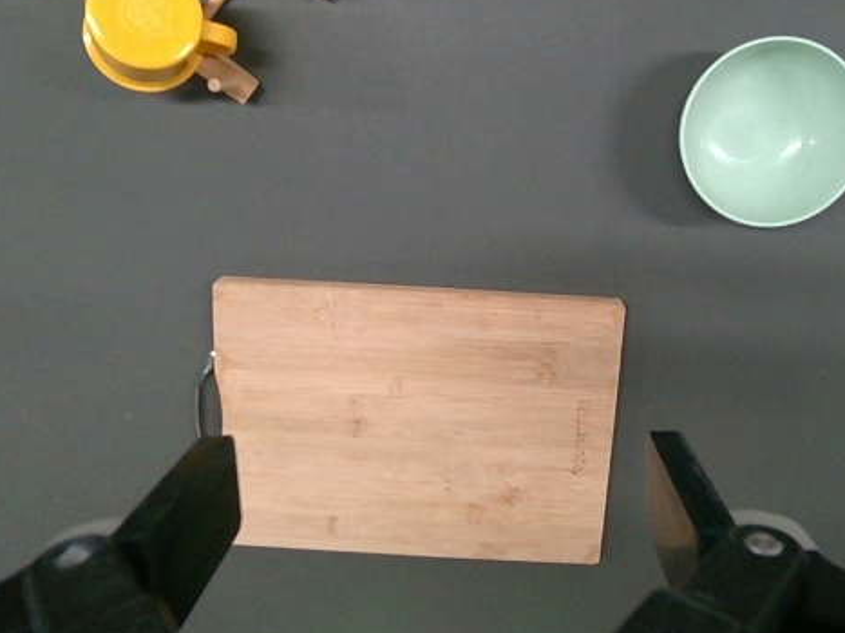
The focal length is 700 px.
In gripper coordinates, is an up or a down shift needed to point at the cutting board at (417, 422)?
It's down in the gripper's frame.
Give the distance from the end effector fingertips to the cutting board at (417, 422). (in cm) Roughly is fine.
I'd put it at 43 centimeters.
